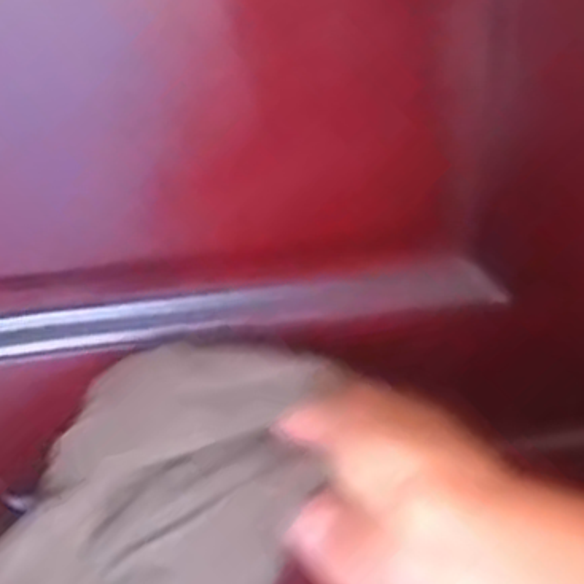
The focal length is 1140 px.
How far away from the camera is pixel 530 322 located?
0.516m

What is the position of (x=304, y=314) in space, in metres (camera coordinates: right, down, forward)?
(0.006, 0.010, 0.507)

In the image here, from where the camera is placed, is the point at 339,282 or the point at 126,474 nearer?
the point at 126,474

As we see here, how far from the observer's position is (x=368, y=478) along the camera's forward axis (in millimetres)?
407

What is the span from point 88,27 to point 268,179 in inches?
3.79

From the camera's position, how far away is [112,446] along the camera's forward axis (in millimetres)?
456

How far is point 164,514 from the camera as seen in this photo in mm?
451

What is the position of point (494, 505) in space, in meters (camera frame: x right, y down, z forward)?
(0.066, 0.070, 0.375)

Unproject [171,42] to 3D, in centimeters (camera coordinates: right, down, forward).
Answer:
(-4.8, -10.0, 45.9)

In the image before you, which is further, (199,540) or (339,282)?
(339,282)

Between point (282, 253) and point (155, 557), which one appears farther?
point (282, 253)

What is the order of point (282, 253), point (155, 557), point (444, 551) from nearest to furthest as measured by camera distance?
point (444, 551), point (155, 557), point (282, 253)

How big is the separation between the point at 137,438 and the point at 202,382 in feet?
0.115

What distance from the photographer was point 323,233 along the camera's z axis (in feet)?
1.629

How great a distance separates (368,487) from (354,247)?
0.129 m

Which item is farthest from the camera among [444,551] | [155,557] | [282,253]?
[282,253]

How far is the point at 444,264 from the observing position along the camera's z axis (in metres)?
0.506

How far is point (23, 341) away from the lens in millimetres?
493

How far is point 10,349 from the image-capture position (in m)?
0.492

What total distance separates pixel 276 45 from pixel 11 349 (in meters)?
0.172

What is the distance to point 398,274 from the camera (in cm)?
50.6
